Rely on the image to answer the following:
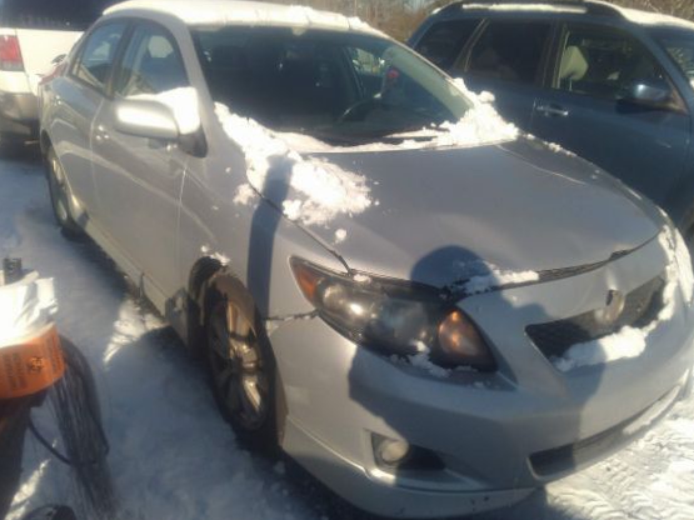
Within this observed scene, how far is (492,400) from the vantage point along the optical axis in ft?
5.53

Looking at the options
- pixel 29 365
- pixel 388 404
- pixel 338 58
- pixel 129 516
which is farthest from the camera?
pixel 338 58

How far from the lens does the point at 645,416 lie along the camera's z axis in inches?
82.2

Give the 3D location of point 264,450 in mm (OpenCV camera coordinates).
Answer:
(-325, 750, 2284)

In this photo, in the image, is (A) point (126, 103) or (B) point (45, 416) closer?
(B) point (45, 416)

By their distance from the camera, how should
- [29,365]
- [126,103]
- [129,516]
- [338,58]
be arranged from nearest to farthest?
1. [29,365]
2. [129,516]
3. [126,103]
4. [338,58]

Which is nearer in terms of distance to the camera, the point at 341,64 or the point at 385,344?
the point at 385,344

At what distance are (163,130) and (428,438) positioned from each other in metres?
1.59

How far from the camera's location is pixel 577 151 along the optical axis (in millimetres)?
4250

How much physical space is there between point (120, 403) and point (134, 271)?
76 cm

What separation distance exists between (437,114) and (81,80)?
2373 mm

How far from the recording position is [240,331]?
2.25 metres

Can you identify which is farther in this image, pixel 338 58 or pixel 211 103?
pixel 338 58

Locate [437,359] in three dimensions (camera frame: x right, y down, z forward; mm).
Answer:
(271, 300, 1743)

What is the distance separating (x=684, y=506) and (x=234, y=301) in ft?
6.10

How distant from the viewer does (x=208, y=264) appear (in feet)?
7.65

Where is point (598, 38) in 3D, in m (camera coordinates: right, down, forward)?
(1.92, -1.69, 4.38)

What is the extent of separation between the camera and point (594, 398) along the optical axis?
1.79 metres

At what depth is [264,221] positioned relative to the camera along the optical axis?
1993 mm

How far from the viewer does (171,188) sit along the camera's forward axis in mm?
2541

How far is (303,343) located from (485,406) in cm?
59

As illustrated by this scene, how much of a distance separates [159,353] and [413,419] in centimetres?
175

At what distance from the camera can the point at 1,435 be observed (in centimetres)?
139
